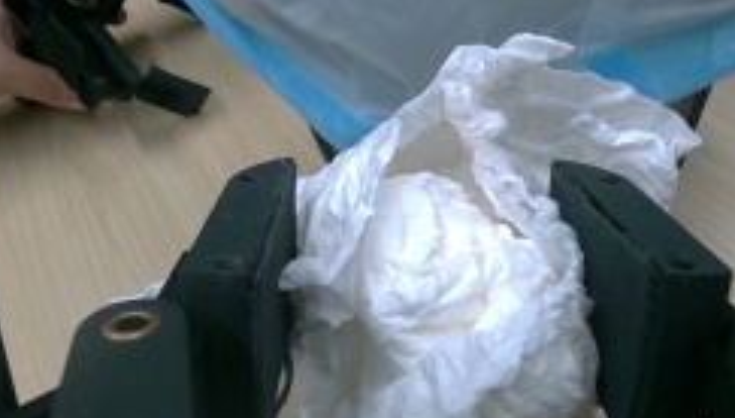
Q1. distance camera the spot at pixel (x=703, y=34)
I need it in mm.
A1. Around 177 mm.

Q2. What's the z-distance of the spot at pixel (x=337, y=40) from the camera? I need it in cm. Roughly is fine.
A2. Around 17 cm.

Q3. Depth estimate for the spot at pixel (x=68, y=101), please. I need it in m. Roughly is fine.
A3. Around 0.39 m.

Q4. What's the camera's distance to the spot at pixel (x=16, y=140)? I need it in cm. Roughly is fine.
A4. Around 43 cm.

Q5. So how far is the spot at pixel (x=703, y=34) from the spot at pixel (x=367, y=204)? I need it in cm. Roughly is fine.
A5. Around 13 cm.

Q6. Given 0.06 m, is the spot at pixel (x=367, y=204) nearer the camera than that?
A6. No.

